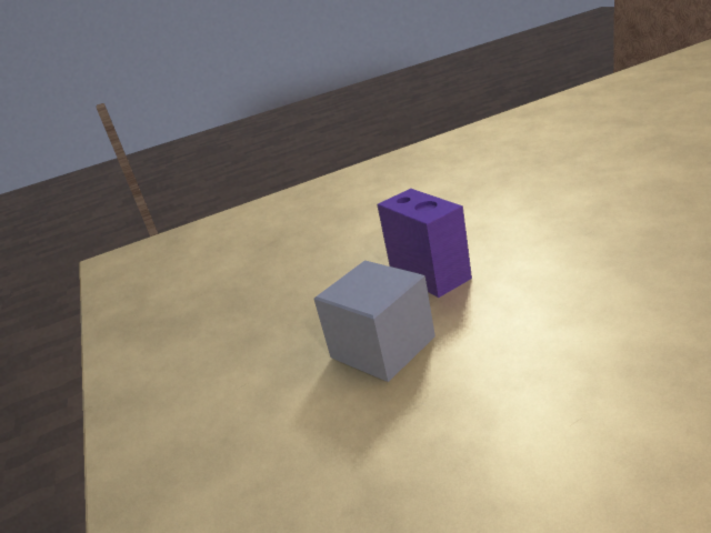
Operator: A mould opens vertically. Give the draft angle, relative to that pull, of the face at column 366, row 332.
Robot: 0°
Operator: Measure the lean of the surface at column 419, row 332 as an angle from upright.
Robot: 0°
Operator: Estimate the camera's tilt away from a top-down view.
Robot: 61°
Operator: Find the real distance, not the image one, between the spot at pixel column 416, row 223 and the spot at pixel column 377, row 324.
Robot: 0.10m
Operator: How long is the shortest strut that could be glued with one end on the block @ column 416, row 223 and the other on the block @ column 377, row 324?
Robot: 0.04m
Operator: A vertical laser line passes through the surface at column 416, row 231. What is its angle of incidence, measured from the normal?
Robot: 90°
